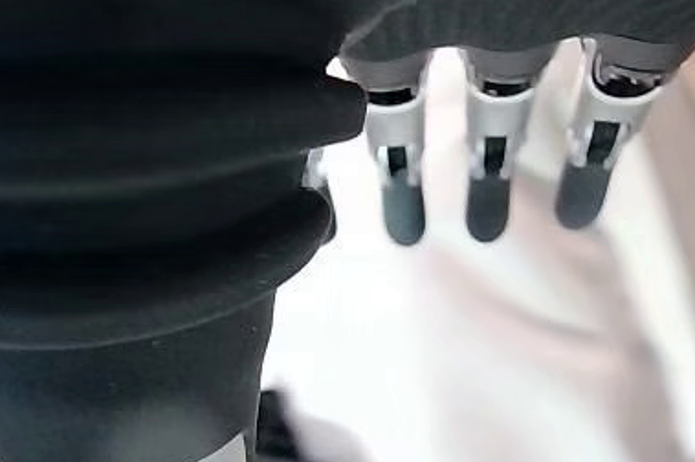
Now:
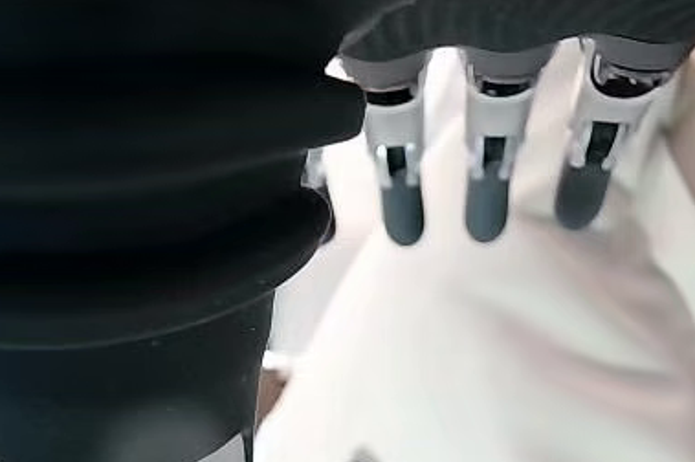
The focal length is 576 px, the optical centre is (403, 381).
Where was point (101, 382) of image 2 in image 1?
on the gripper
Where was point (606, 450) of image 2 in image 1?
[525, 404]
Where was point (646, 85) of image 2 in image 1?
on the gripper
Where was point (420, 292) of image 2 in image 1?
[365, 230]
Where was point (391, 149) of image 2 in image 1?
on the gripper
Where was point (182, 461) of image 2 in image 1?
on the gripper
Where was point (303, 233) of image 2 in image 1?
on the gripper
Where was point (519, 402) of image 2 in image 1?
[448, 349]
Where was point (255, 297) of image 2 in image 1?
on the gripper
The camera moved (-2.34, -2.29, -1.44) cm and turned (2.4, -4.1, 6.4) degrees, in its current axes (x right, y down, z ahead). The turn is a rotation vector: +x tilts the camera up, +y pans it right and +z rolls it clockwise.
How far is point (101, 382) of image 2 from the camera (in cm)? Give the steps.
Same point in image 1: it moves with the camera, so can't triangulate
Estimated depth ~ 6.1 cm
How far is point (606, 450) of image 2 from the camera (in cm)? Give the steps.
Same point in image 1: (525, 404)
Lens distortion: small
Corrected for the turn = (525, 404) rotated by (-2.4, 4.1, -6.4) degrees = (572, 412)
Parallax in y = 412 - 450 = -38 px
Pixels from centre = 412 - 381 = 31 px
Depth = (focal length * move down - pixels from centre * move ahead) / parallax = (576 * (-2.29) - 31 * (-1.44)) / (-38) = (-1319.04 - (-44.64)) / (-38) = -1274.4 / (-38) = 33.5 cm
